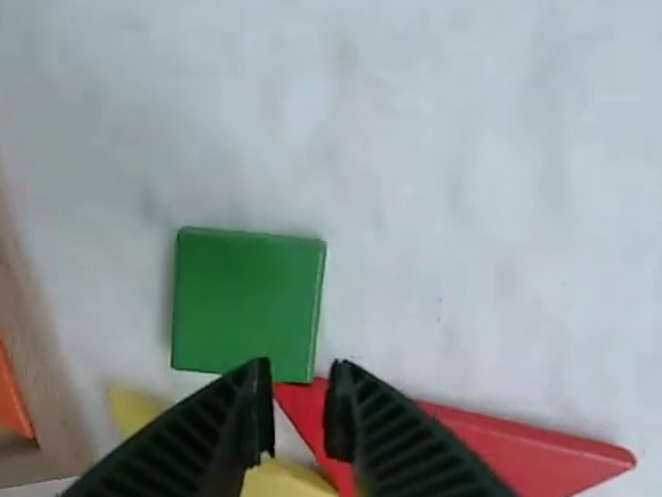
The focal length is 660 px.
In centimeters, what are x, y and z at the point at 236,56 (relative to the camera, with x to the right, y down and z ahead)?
(-2.2, -4.4, 15.3)

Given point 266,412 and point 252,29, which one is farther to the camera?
point 252,29

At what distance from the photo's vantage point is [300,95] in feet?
0.506

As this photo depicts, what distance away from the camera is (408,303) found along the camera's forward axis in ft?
0.538

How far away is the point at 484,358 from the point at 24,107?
12.8 cm

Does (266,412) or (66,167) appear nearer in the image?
(266,412)

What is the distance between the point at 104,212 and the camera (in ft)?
0.533

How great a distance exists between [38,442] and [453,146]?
130 millimetres

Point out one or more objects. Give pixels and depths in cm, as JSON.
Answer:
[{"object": "red triangle", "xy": [537, 467], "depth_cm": 16.5}, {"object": "green square", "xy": [247, 301], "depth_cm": 15.6}]

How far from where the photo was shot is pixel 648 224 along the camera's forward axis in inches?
6.18

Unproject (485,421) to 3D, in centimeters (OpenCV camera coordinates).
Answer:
(3.9, 4.4, 16.6)

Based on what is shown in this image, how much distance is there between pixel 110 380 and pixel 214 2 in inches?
3.87

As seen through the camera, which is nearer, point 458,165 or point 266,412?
point 266,412

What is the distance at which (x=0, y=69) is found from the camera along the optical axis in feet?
0.511

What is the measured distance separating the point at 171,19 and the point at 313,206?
0.053 m

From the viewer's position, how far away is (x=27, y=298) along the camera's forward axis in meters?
0.160

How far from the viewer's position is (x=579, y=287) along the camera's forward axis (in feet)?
0.528

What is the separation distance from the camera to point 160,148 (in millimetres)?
158
